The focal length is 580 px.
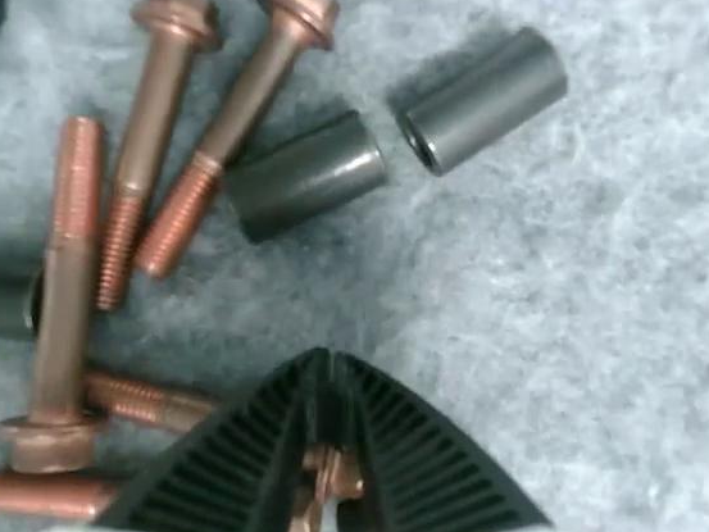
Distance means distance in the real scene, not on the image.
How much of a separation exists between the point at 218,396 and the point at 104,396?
24mm

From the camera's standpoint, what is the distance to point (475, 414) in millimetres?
128

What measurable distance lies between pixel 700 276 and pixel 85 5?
0.15 meters

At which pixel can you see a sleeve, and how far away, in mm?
(308, 174), 121 mm

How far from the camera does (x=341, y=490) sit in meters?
0.12

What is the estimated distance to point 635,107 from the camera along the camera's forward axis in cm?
13.0

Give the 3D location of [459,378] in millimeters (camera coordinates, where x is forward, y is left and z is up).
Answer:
(128, -23, -25)

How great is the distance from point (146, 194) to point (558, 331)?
97 millimetres

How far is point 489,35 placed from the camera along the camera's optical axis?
13.3 centimetres

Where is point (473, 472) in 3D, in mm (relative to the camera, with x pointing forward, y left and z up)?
(90, -19, -32)

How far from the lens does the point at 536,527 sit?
8.0 cm

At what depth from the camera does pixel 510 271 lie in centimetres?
12.9

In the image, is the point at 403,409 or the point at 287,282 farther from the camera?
the point at 287,282

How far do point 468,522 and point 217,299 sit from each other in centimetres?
7.6

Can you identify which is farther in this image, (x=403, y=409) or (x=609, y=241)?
(x=609, y=241)

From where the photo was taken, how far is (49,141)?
0.451 feet

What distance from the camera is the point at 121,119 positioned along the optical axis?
0.14m
